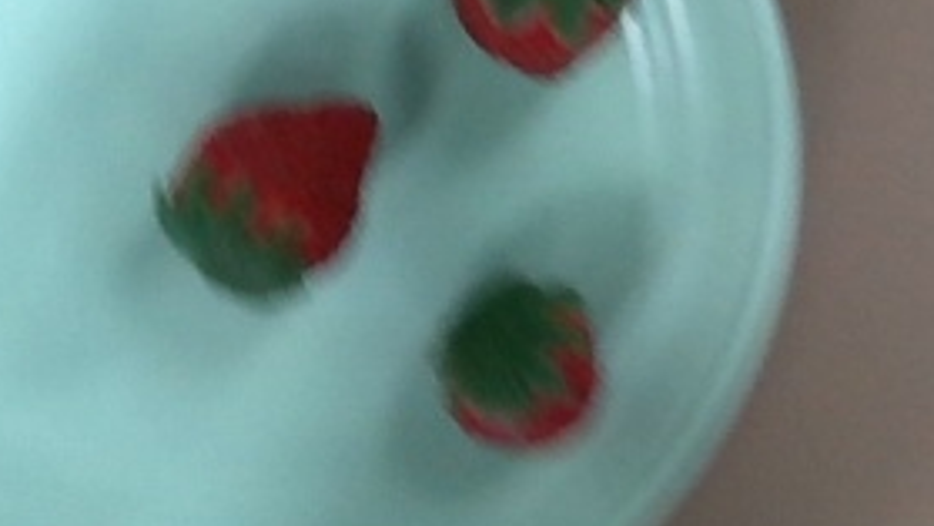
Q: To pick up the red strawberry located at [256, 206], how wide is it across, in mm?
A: 28
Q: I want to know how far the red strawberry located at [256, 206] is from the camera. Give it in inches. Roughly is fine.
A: 8
